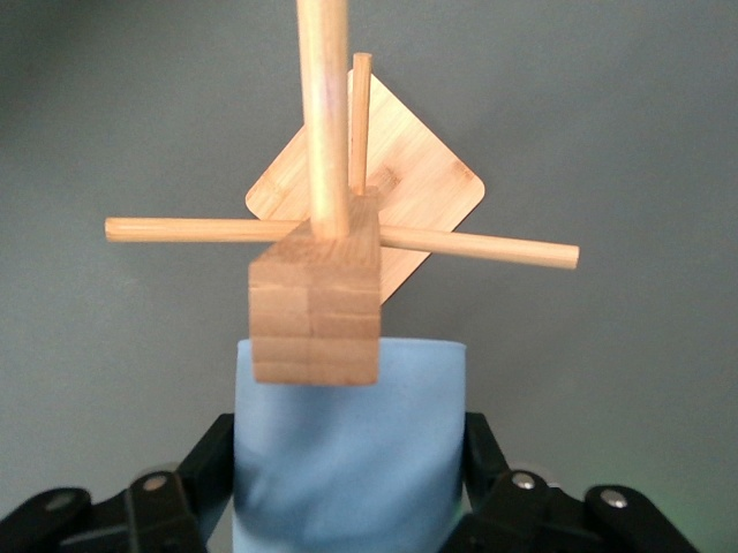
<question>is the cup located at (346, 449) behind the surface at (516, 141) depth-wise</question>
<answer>Nope</answer>
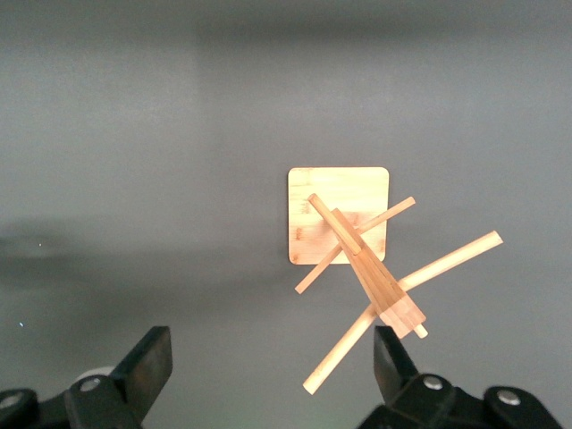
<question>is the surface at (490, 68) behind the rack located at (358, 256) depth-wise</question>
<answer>Yep</answer>
